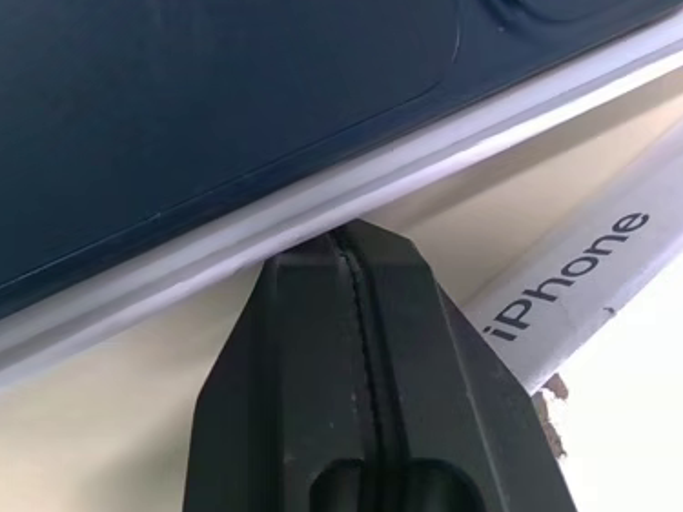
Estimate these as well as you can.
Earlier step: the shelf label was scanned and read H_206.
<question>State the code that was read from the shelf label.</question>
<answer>The shelf label read H_206.</answer>
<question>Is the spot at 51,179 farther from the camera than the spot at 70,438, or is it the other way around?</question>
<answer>The farther one is the spot at 70,438.</answer>
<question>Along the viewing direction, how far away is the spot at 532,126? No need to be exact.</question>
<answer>Its depth is about 93 millimetres.</answer>
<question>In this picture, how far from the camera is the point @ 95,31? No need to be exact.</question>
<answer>71 millimetres, roughly.</answer>
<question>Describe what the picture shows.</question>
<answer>A black gripper touches the pale edge of a dark blue object, with a white iPhone box to the right on a light surface.</answer>
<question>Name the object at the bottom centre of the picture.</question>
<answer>A black gripper.</answer>
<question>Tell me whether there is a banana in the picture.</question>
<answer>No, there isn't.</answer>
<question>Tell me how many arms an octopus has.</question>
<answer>An octopus has eight arms.</answer>
